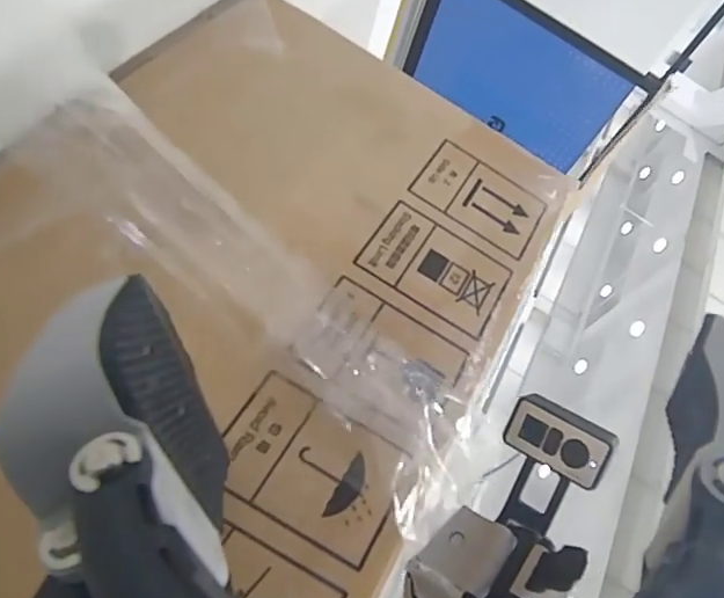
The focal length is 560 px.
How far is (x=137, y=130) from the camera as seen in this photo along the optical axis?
7.39 inches

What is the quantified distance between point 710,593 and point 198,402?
0.094m

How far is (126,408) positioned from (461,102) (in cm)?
281.3

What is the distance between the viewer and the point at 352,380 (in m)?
0.165

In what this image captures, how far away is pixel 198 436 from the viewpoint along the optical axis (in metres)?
0.111

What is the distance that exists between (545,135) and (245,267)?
269.6 cm

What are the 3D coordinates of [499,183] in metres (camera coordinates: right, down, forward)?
(0.055, -0.046, 0.218)

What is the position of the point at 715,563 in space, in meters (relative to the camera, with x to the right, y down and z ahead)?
(0.046, 0.035, 0.066)

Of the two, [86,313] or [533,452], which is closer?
[86,313]

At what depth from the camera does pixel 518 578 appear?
0.266 meters

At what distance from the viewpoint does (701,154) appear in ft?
17.682

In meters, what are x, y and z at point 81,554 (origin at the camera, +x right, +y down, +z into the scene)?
(-0.036, 0.033, 0.074)

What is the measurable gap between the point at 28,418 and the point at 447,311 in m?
0.126

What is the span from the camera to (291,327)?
0.550 feet

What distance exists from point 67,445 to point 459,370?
0.383 feet

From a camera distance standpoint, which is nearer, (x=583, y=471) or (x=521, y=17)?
(x=583, y=471)

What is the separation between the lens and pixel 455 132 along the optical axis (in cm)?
22.5

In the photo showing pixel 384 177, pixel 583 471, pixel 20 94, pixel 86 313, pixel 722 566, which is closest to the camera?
pixel 722 566

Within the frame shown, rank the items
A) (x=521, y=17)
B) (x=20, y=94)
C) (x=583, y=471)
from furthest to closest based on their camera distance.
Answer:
(x=521, y=17) > (x=583, y=471) > (x=20, y=94)

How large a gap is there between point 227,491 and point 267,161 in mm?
109

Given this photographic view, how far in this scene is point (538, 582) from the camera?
0.260 m

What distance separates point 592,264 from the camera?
5.735 meters
